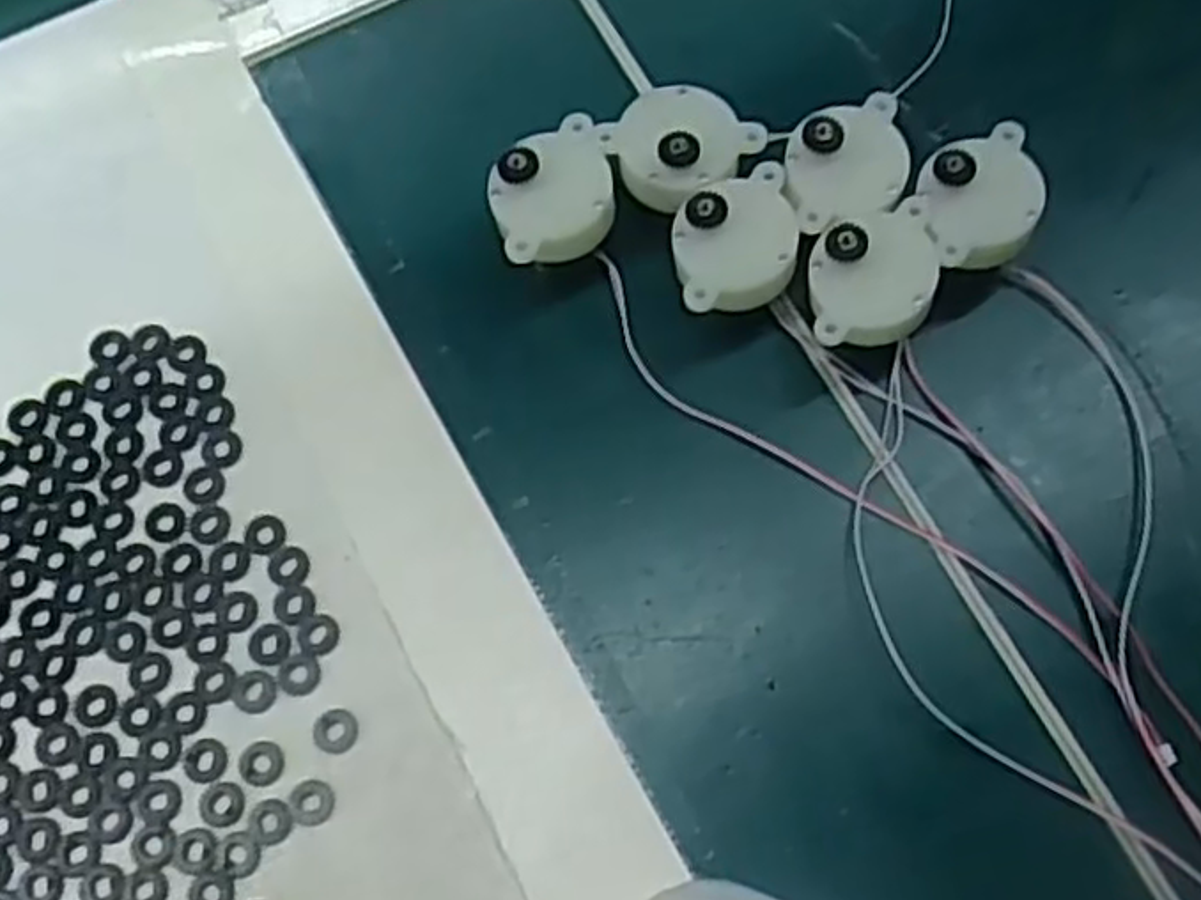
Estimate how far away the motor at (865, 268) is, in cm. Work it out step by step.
Opposite edges: (874, 212), (874, 347)
Actual span ≈ 3.5 cm
Apparent span = 347 - 212 = 135 px
Focal length ≈ 1140 px
Depth = focal length × actual span / apparent span = 1140 × 3.5 / 135 = 29.6 cm
